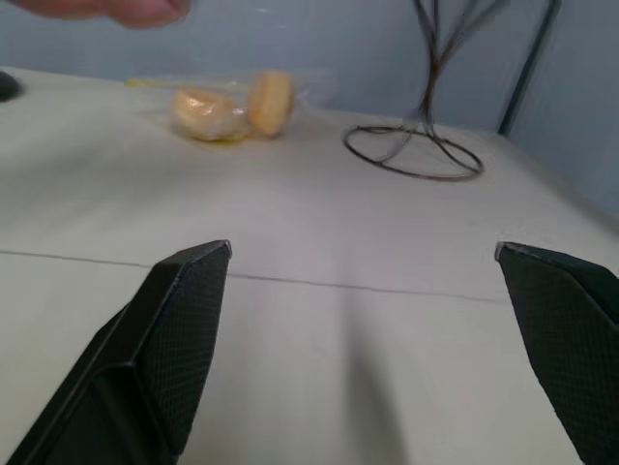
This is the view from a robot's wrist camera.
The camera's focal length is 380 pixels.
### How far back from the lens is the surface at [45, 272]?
Approx. 202 millimeters

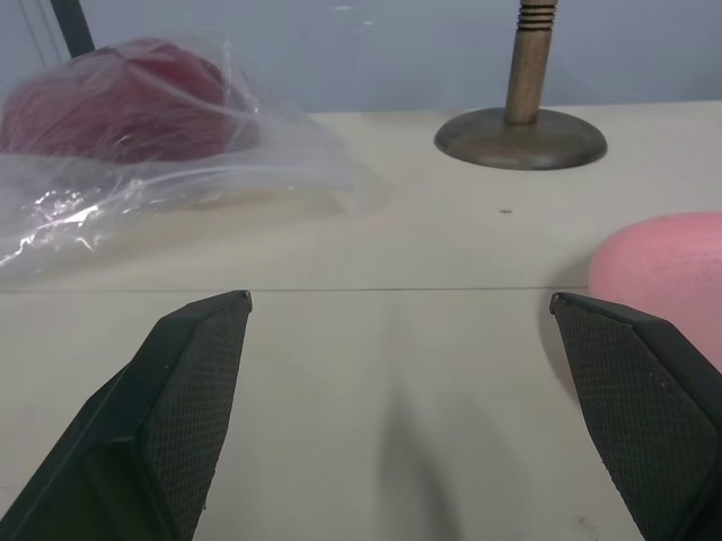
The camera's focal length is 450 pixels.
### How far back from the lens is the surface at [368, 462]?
Approx. 157 millimeters

